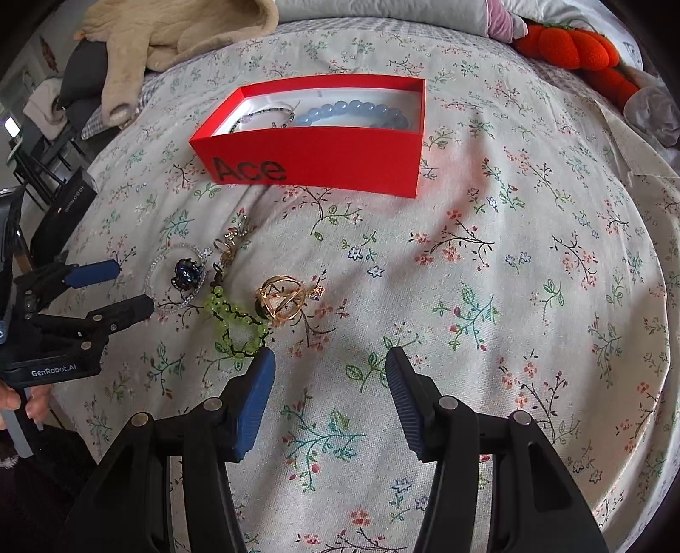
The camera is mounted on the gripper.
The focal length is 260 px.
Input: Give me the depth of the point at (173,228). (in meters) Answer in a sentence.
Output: From the viewpoint of this photo, the point at (173,228) is 0.204 m away.
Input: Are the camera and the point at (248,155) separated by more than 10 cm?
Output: Yes.
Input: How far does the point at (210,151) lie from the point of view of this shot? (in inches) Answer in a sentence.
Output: The range from the camera to the point at (210,151) is 6.9 in.
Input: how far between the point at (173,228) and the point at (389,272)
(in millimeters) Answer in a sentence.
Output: distance from the point at (173,228) to the point at (389,272) is roughly 193 mm
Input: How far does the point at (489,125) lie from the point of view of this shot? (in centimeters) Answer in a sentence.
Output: The camera is separated from the point at (489,125) by 19.6 cm.
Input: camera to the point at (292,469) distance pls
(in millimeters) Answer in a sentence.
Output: From where the picture was taken, the point at (292,469) is about 109 mm away.
